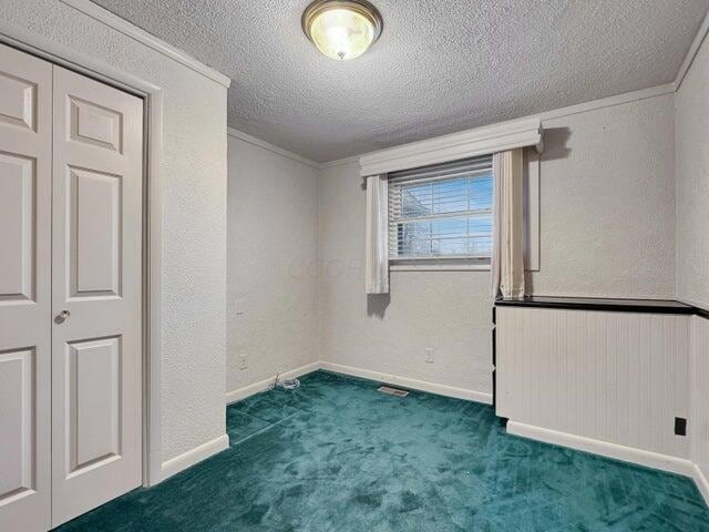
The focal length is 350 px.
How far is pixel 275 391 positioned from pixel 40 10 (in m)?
2.97

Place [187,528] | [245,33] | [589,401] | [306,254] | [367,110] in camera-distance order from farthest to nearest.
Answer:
[306,254], [367,110], [589,401], [245,33], [187,528]

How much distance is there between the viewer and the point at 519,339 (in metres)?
2.48

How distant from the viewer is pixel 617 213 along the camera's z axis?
2535 mm

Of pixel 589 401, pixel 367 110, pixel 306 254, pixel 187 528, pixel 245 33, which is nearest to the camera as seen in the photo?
pixel 187 528

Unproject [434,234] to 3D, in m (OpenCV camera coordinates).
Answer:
(0.77, -0.30, 3.38)

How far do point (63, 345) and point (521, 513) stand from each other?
7.44 feet

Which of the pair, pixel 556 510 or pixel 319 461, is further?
pixel 319 461

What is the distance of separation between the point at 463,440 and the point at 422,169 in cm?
234

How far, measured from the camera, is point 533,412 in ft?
7.93

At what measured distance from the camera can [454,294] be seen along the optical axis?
3.23 m

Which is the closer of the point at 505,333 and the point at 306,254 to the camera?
the point at 505,333

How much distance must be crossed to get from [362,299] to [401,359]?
73cm

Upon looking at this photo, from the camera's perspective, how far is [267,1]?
5.38ft

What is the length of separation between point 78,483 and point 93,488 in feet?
0.25

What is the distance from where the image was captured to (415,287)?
345 cm

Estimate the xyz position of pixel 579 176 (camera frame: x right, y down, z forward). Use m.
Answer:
(1.70, -0.67, 2.67)

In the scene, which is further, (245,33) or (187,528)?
(245,33)

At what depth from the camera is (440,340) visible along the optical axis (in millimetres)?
3299

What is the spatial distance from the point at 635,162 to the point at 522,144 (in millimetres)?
752

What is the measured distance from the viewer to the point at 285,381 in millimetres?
3516

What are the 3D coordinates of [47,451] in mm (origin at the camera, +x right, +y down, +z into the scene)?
(-1356, 819, 1563)

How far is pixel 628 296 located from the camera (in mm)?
2488
